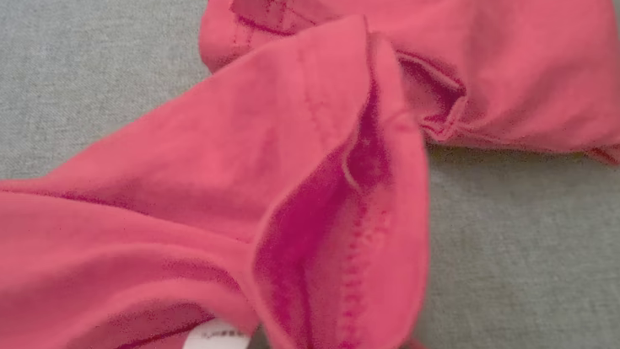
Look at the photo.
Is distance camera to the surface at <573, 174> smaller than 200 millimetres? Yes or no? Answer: Yes.
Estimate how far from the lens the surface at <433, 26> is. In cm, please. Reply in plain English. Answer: The estimated depth of the surface at <433, 26> from the camera is 14.0 centimetres.
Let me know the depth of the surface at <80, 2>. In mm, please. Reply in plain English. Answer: From where the picture was taken, the surface at <80, 2> is about 216 millimetres away.
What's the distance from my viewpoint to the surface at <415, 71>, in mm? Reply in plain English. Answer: Seen from the camera, the surface at <415, 71> lies at a depth of 140 millimetres.
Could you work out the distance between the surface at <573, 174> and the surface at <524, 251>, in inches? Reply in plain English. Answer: The estimated distance from the surface at <524, 251> to the surface at <573, 174> is 1.5 inches.
